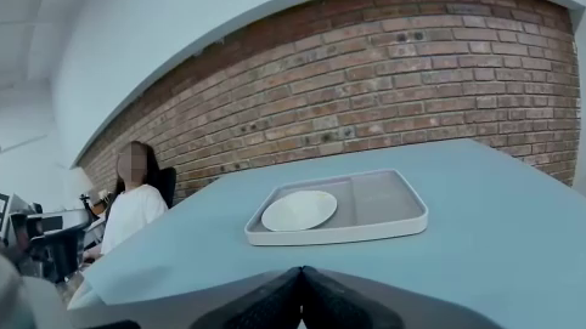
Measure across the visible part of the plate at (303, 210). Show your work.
Physical size ≈ 15.5 cm
Opposite edges: (263, 212), (335, 209)
Apparent size = √((335 − 263)² + (212 − 209)²) = 72 px
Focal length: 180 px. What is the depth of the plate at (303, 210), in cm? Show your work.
Distance from the camera = focal length × physical size ÷ apparent size = 180 × 15.5 ÷ 72 = 38.8 cm
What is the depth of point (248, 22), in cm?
63.6
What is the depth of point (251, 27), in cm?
69.9
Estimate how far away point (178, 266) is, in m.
0.307
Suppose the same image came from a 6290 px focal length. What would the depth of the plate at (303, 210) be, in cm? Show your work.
Distance from the camera = focal length × physical size ÷ apparent size = 6290 × 15.5 ÷ 72 = 1354.1 cm
